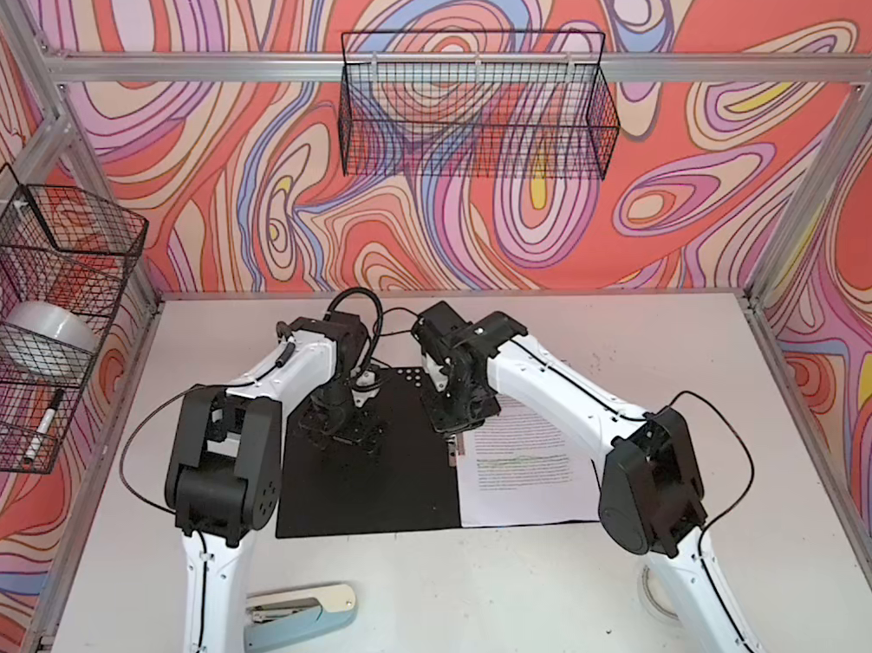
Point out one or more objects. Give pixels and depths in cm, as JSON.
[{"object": "blue cream stapler", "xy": [283, 618], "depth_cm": 81.9}]
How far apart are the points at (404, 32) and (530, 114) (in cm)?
23.2
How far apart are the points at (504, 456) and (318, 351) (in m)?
0.397
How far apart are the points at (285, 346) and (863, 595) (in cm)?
85.5
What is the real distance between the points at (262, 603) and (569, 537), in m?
0.437
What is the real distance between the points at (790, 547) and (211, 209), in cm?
107.8
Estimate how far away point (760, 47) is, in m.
0.930
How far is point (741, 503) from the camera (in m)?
0.609
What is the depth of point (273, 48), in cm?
92.4
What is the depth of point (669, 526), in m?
0.617
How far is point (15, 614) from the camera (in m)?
0.855
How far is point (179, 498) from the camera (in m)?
0.594
